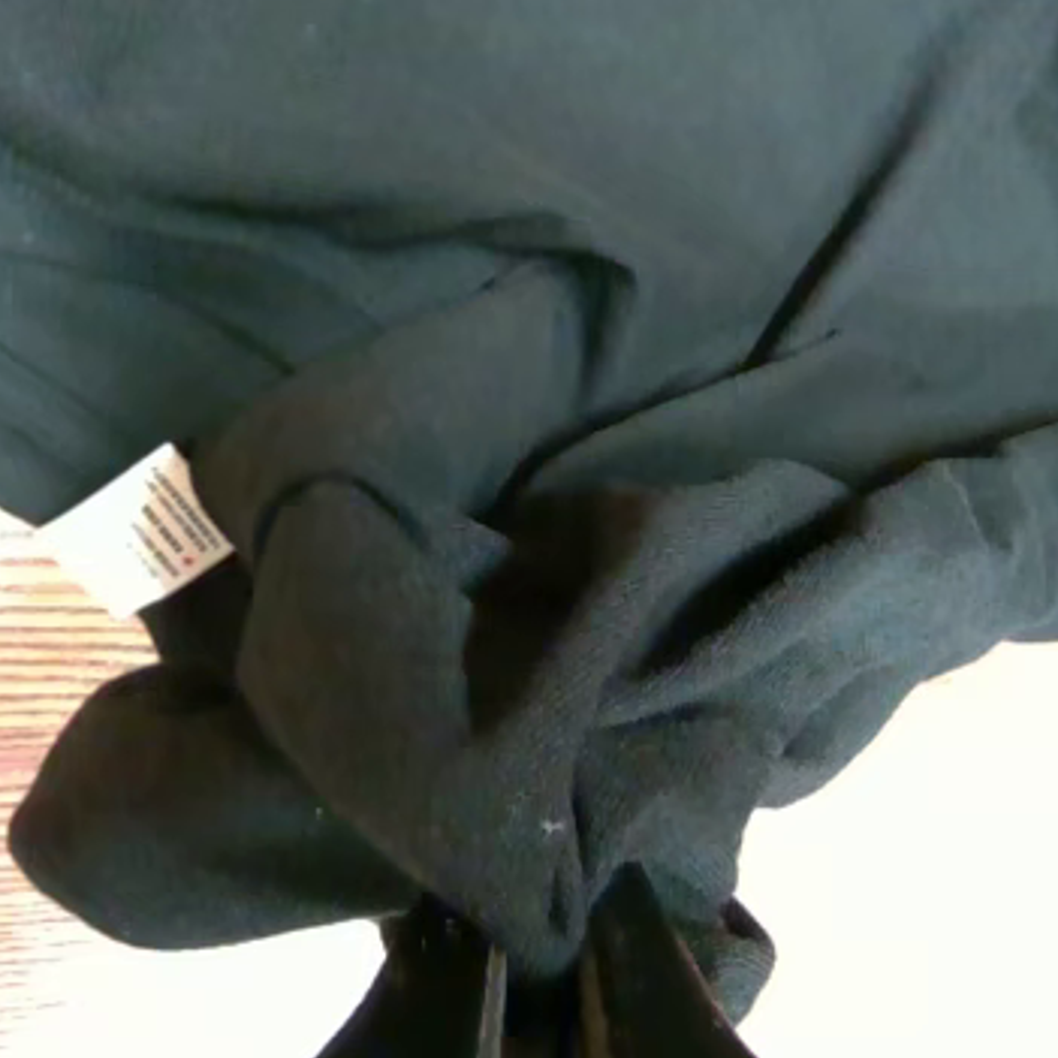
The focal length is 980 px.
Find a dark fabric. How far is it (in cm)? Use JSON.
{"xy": [761, 339], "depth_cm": 22.8}
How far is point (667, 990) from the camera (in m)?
0.062
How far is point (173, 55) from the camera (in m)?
0.176
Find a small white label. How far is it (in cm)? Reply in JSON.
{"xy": [137, 538], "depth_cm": 19.7}
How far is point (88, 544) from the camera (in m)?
0.197
